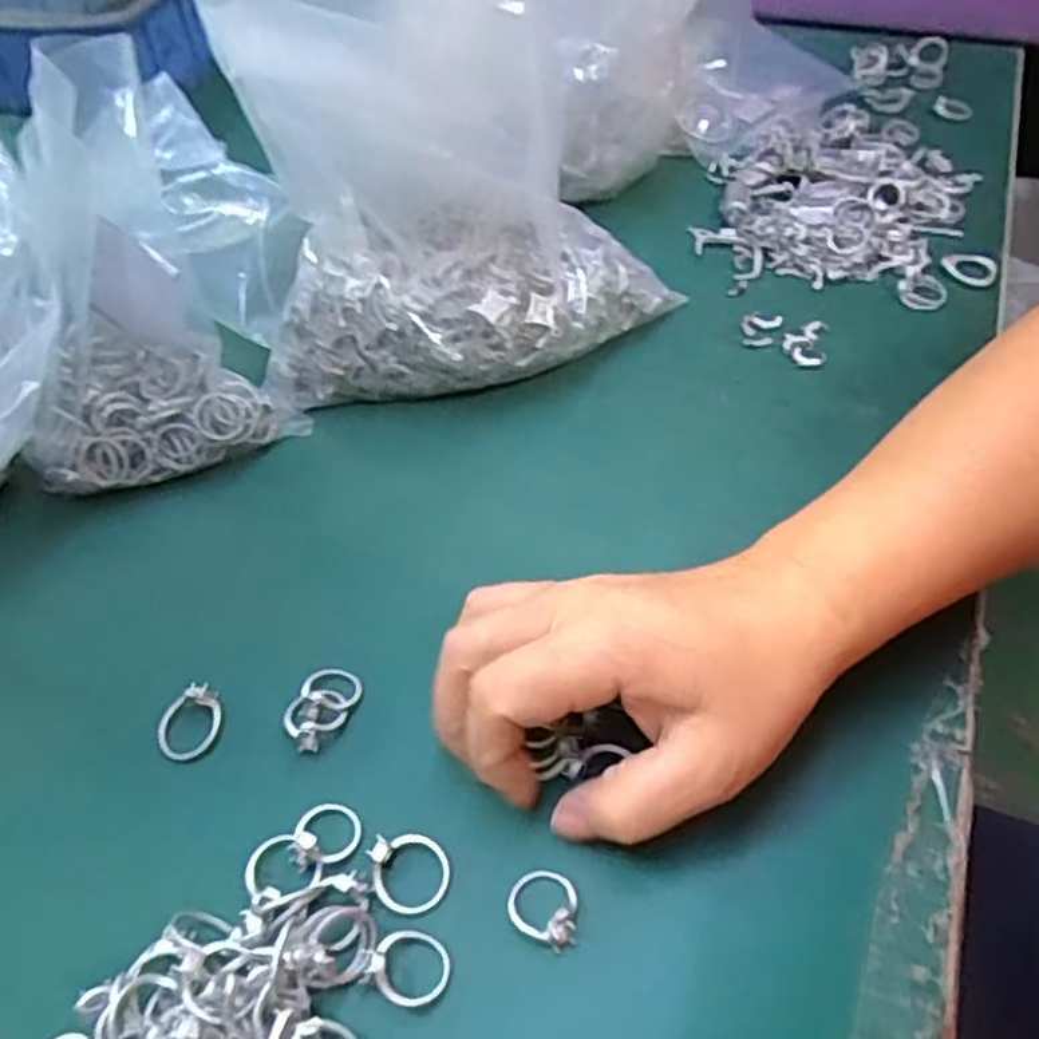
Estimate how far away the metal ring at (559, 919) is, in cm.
25.6
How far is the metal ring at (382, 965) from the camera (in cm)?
24.8
